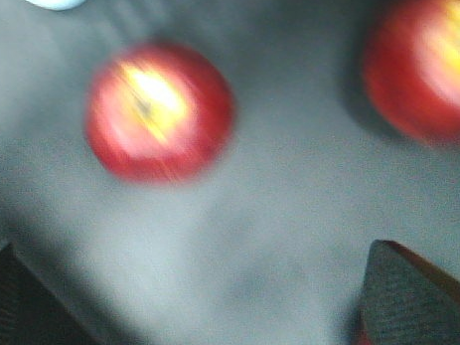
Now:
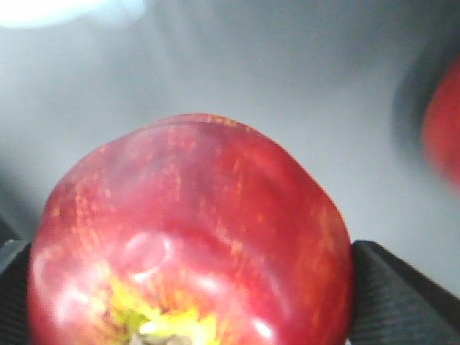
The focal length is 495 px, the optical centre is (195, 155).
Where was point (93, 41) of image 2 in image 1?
[45, 20]
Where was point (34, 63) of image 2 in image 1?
out of view
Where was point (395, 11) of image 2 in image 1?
out of view
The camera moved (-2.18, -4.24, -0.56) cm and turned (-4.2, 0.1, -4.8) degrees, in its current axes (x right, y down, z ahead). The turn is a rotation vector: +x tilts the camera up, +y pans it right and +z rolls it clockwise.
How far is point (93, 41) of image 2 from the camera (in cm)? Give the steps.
Same point in image 1: (45, 20)
Lens distortion: small
Without the rotation = (45, 20) rotated by (4.2, -0.1, 4.8) degrees = (54, -32)
Disparity in y = -32 - 41 = -73 px
Pixels from centre = -32 - 155 = -187 px
Depth = (focal length · move down - pixels from centre · move ahead) / disparity = (495 · (-4.24) - (-187) · (-0.56)) / (-73) = (-2098.8 - 104.72) / (-73) = -2203.52 / (-73) = 30.2 cm
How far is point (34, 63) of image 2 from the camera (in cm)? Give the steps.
Same point in image 1: out of view, so can't triangulate
Estimated depth ≈ 30.5 cm
